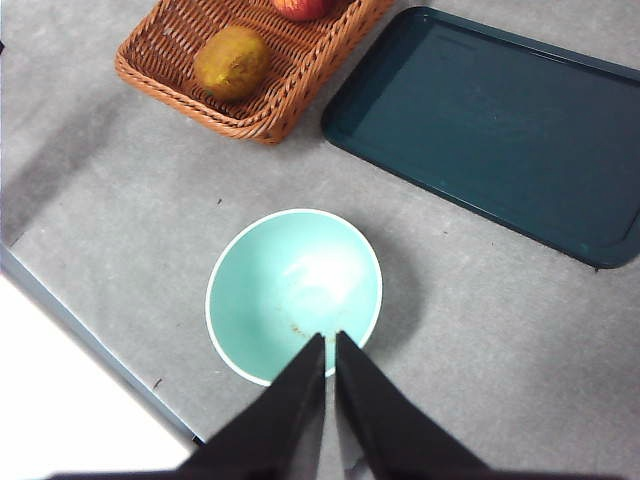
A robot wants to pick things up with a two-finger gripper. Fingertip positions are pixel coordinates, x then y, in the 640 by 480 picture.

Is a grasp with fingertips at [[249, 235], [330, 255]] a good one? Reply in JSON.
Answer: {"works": false, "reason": "slips"}

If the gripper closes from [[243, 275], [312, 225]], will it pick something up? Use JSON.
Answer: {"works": false, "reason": "too_narrow"}

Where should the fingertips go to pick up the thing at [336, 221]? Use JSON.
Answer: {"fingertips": [[279, 207], [298, 286]]}

